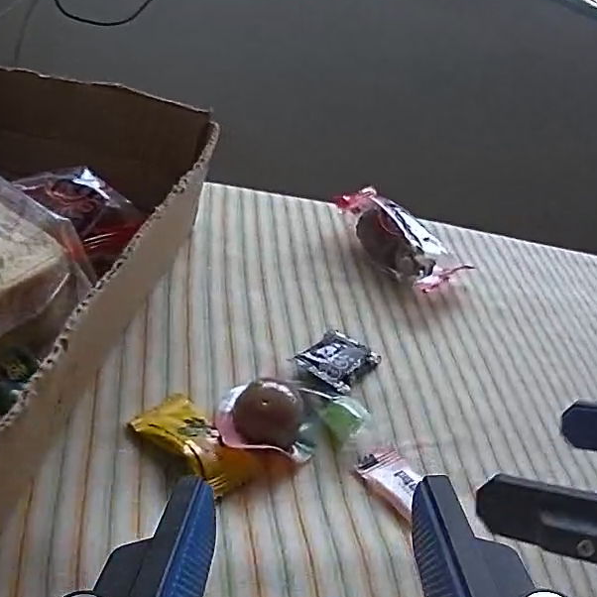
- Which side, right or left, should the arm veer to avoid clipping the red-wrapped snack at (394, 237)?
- left
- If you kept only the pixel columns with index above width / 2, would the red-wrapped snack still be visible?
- yes
